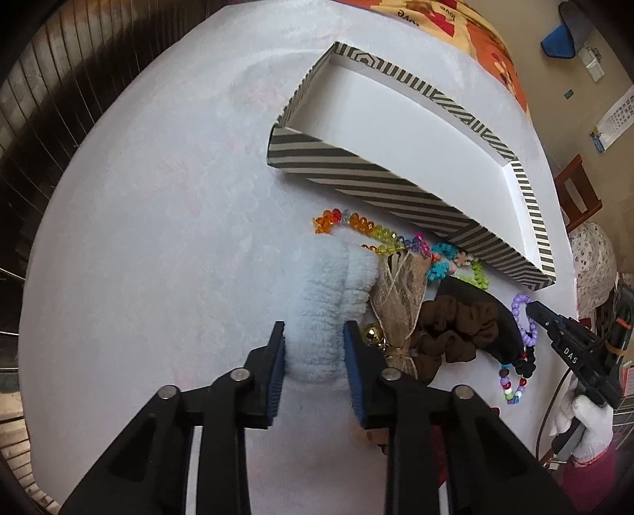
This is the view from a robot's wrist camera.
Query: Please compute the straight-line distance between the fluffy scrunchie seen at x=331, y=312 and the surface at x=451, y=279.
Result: 4.0 inches.
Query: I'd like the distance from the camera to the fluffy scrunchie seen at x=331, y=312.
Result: 4.4 inches.
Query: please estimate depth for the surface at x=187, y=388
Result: 4.4 inches.
